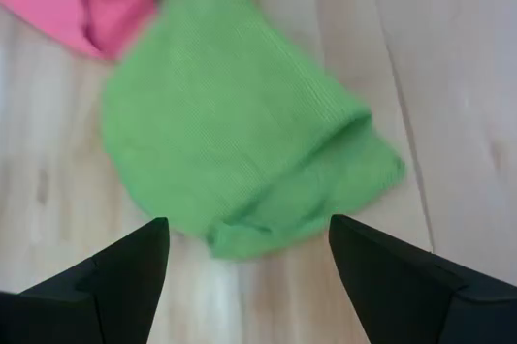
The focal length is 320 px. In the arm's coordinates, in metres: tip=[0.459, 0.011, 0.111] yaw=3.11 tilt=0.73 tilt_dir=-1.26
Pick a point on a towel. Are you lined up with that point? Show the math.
Towel: pixel (235, 143)
Where the gripper would land if lowered vertically: (281, 255)
Gap right in the picture ~ -0.021 m
Gap up in the picture ~ 0.069 m
Picture right, in the arm's axes = (cos(yaw), sin(yaw)) = (cos(3.11), sin(3.11)) = (-1.000, 0.032)
Picture up, in the arm's axes = (-sin(yaw), cos(yaw)) = (-0.032, -1.000)
Move = gap right * picture right + gap up * picture up = -0.021 * (-1.000, 0.032) + 0.069 * (-0.032, -1.000) = (0.019, -0.070) m
Goal = tip + move = (0.459, 0.011) + (0.019, -0.070) = (0.478, -0.059) m
Length of the move = sqrt(0.019**2 + (-0.070)**2) = 0.073 m
Lined up (within 0.02 m)? 0.073 >= 0.02, so no
